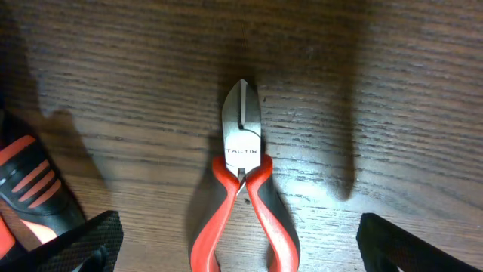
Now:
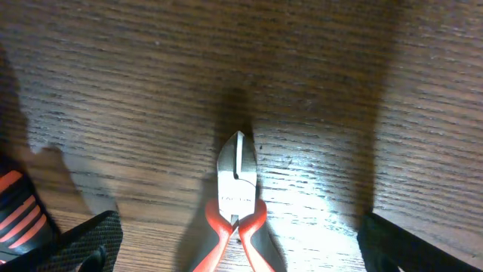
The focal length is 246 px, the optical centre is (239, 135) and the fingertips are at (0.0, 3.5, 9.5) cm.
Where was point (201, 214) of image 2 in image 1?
[208, 174]
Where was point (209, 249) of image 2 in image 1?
[217, 206]
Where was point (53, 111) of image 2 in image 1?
[60, 72]
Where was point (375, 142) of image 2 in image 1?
[379, 89]
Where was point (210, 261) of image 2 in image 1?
[217, 220]
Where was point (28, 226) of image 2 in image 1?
[44, 188]
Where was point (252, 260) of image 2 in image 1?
[261, 216]
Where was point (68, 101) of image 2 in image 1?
[74, 61]
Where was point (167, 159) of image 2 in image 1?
[173, 116]
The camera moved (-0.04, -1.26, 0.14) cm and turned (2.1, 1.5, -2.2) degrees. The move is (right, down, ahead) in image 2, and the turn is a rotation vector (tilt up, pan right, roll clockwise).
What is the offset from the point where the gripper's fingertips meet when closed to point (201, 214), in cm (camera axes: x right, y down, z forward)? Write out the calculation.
In image 1: (208, 174)
Lens distortion: small
Without the rotation = (208, 174) rotated by (-2.1, -1.5, 2.2) degrees = (200, 182)
Parallax in y = 182 - 214 = -32 px
Pixels from centre = 182 - 135 = 47 px
Depth = (focal length × move down - pixels from centre × move ahead) / parallax = (246 × (-1.26) - 47 × 0.14) / (-32) = (-309.96 - 6.58) / (-32) = -316.54 / (-32) = 9.9 cm
Right of the camera = (x - centre x) × depth / focal length = (201 - 239) × 9.9 / 246 = -1.5 cm
Down from the camera = (y - centre y) × depth / focal length = (214 - 135) × 9.9 / 246 = 3.2 cm
Offset = (right, down, depth) - fingertips = (-1.5, 3.2, 9.9) - (0.0, 3.5, 9.5) = (-1.5, -0.3, 0.4) cm
Would closing now pinch that exact spot? yes
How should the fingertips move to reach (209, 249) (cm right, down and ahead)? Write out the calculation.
In image 1: (217, 206)
Lens distortion: small
Without the rotation = (217, 206) rotated by (-2.1, -1.5, 2.2) degrees = (207, 215)
Parallax in y = 215 - 249 = -34 px
Pixels from centre = 215 - 135 = 80 px
Depth = (focal length × move down - pixels from centre × move ahead) / parallax = (246 × (-1.26) - 80 × 0.14) / (-34) = (-309.96 - 11.2) / (-34) = -321.16 / (-34) = 9.4 cm
Right of the camera = (x - centre x) × depth / focal length = (209 - 239) × 9.4 / 246 = -1.1 cm
Down from the camera = (y - centre y) × depth / focal length = (249 - 135) × 9.4 / 246 = 4.4 cm
Offset = (right, down, depth) - fingertips = (-1.1, 4.4, 9.4) - (0.0, 3.5, 9.5) = (-1.1, 0.9, -0.1) cm
Would closing now pinch that exact spot? yes
